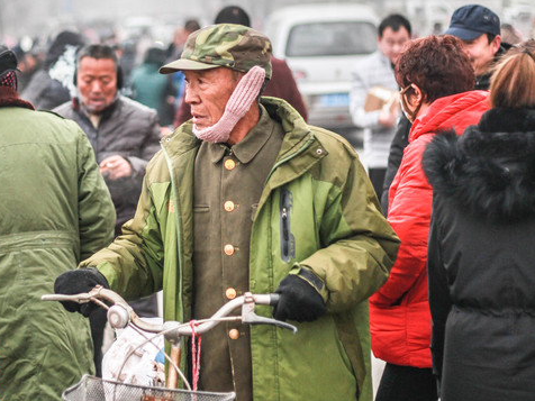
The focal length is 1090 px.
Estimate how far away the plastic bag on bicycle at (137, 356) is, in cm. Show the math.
Opposite edges: (102, 356), (164, 356)
Physical size ≈ 18.2 cm
Size in pixels = 164 - 102 = 62 px
Depth = focal length * physical size / size in pixels = 1090 * 18.2 / 62 = 320.0 cm
